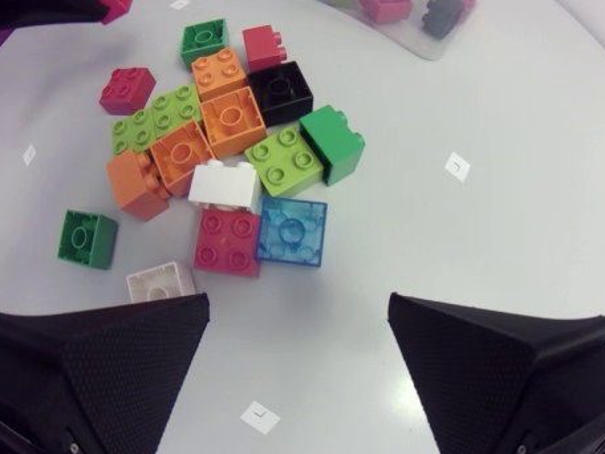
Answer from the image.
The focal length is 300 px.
If someone pokes the right side of the green brick seen at 89,231 from the camera's perspective, does it slide closer or farther with respect to the translucent blue brick seen at 292,227? Return JSON.
Answer:
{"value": "farther"}
Filling the blank in 'the translucent blue brick seen at 292,227 is to the ___ of the green brick seen at 89,231', which word makes it false, right or left? Return JSON.
Answer:
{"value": "left"}
